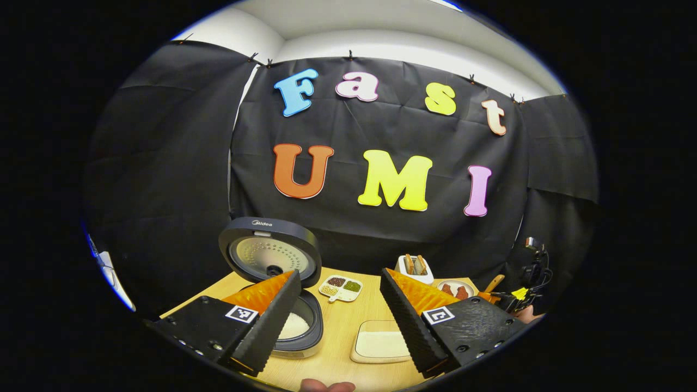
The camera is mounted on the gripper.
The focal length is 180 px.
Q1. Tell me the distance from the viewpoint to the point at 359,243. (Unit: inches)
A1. Roughly 31.0 inches from the viewpoint.

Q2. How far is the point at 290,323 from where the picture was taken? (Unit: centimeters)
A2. Its depth is about 33.6 centimeters.

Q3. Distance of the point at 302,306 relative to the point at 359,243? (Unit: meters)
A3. About 0.476 meters.

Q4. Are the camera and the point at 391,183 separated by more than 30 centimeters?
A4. yes

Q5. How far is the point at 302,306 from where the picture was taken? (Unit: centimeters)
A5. Estimated at 34.9 centimeters.

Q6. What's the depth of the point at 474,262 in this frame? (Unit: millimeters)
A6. 676 millimeters from the camera.

